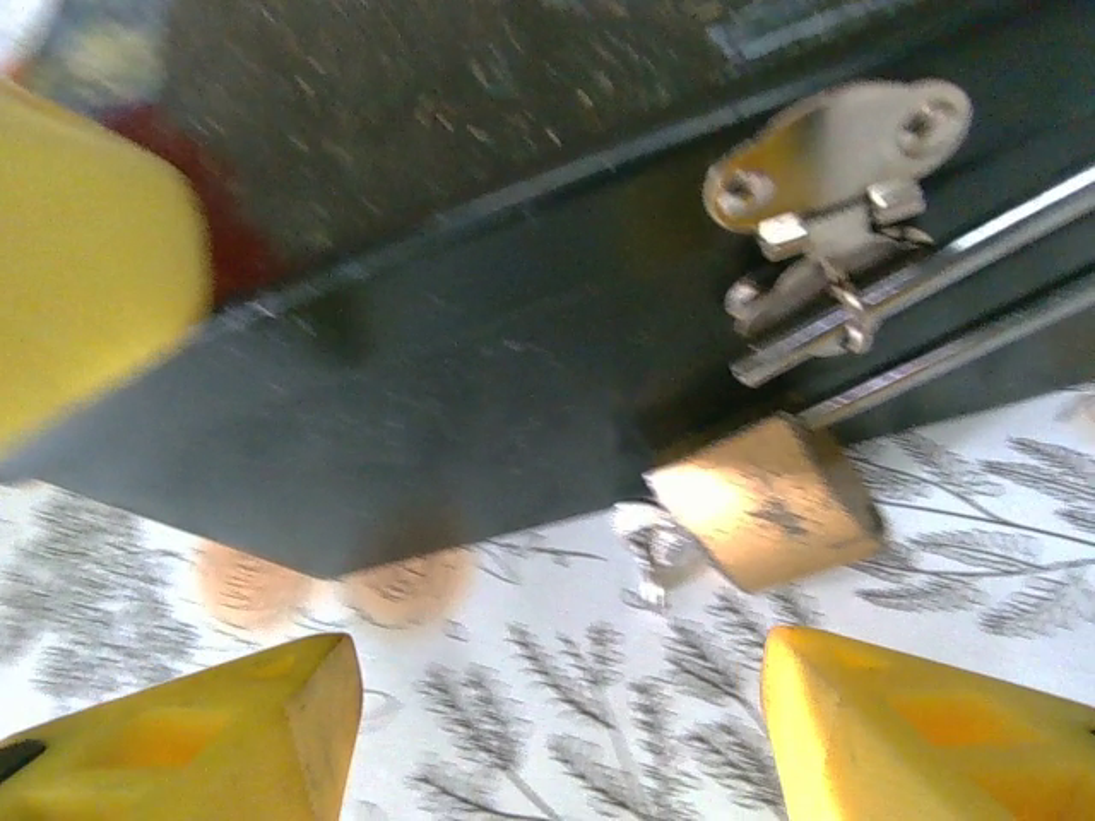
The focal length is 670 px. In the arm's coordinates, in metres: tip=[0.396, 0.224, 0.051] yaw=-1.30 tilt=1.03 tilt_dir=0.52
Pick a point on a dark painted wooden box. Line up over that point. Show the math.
Dark painted wooden box: pixel (430, 377)
Spot straight below the gripper: (630, 695)
Gap right in the image ≈ -0.004 m
Gap up in the image ≈ 0.030 m
Image right, in the arm's axes = (cos(yaw), sin(yaw)) = (cos(-1.30), sin(-1.30)) = (0.267, -0.964)
Image up, in the arm's axes = (-sin(yaw), cos(yaw)) = (0.964, 0.267)
Move = gap right × image right + gap up × image up = -0.004 × (0.267, -0.964) + 0.030 × (0.964, 0.267) = (0.028, 0.012) m
Goal = tip + move = (0.396, 0.224) + (0.028, 0.012) = (0.424, 0.236) m
Length of the move = √(0.028² + 0.012²) = 0.030 m
Lined up before moving (within 0.02 m)? 0.030 ≥ 0.02, so no
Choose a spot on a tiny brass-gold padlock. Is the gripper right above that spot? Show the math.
Tiny brass-gold padlock: pixel (767, 505)
Spot straight below the gripper: (630, 695)
Gap right in the image ≈ 0.031 m
Gap up in the image ≈ 0.022 m
Image right, in the arm's axes = (cos(yaw), sin(yaw)) = (cos(-1.30), sin(-1.30)) = (0.267, -0.964)
Image up, in the arm's axes = (-sin(yaw), cos(yaw)) = (0.964, 0.267)
Move = gap right × image right + gap up × image up = 0.031 × (0.267, -0.964) + 0.022 × (0.964, 0.267) = (0.029, -0.024) m
Goal = tip + move = (0.396, 0.224) + (0.029, -0.024) = (0.425, 0.200) m
Length of the move = √(0.029² + (-0.024)²) = 0.038 m
Lined up (within 0.02 m)? 0.038 ≥ 0.02, so no
